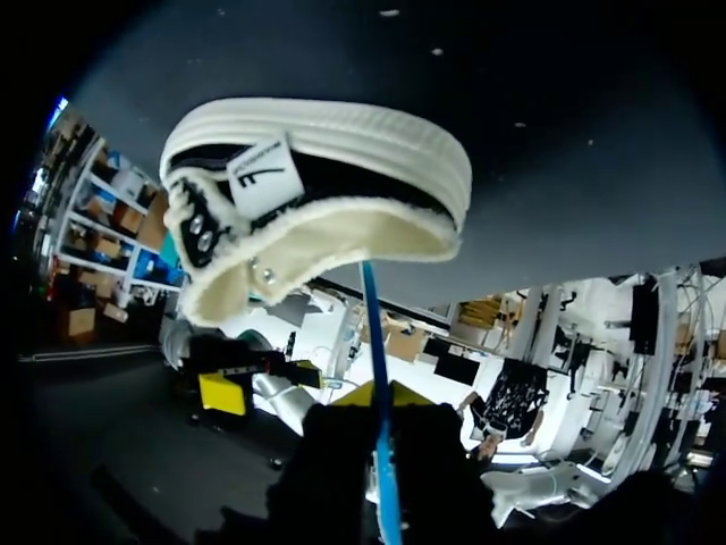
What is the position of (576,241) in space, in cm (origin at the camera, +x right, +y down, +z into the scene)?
(13.5, -3.3, 11.7)

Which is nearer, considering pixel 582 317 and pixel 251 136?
pixel 251 136

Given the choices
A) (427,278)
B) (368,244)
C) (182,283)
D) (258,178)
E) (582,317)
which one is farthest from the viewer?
(182,283)

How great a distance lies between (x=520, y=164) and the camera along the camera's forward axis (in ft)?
0.291

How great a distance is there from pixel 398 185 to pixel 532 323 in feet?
6.173

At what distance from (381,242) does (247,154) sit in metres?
0.094

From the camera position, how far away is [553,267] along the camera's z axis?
0.544 ft

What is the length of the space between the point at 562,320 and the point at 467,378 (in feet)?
4.770

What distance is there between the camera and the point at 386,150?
0.088m

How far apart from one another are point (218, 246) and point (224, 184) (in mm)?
40

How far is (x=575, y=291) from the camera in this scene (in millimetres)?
1565

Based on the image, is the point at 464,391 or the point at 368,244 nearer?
the point at 368,244

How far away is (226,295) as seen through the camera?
0.143m

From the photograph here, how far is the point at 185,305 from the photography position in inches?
3.99

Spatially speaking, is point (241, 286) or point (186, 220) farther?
point (241, 286)

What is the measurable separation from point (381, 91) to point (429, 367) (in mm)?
3374

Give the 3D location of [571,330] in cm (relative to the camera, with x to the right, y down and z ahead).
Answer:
(260.6, 55.3, 240.0)

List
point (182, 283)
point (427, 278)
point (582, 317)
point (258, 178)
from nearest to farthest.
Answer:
1. point (258, 178)
2. point (427, 278)
3. point (582, 317)
4. point (182, 283)

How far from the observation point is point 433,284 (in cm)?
38.0

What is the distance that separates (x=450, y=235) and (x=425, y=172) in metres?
0.032

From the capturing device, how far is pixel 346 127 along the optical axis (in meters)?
0.088

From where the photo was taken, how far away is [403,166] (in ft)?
0.293

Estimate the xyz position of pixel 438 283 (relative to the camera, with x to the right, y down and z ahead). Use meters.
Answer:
(0.094, -0.010, 0.363)
